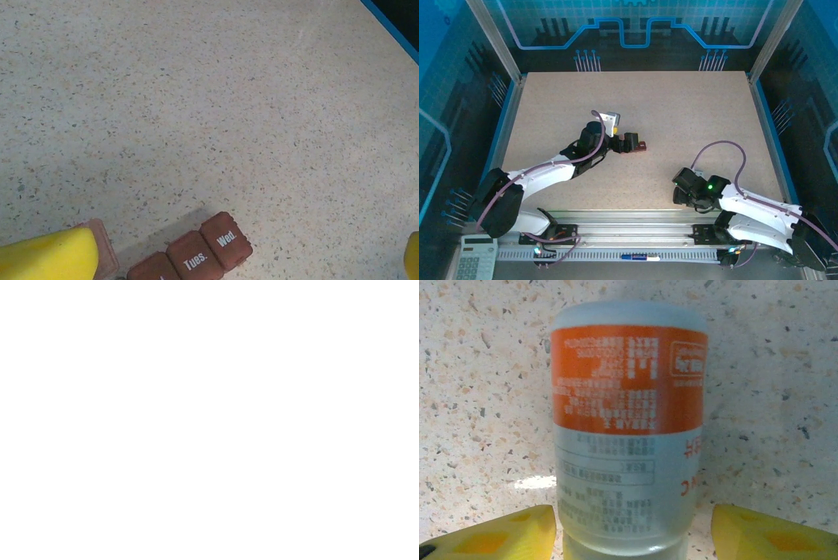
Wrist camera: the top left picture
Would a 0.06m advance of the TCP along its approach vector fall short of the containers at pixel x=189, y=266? Yes.
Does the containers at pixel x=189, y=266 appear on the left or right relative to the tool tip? Going by the photo, left.
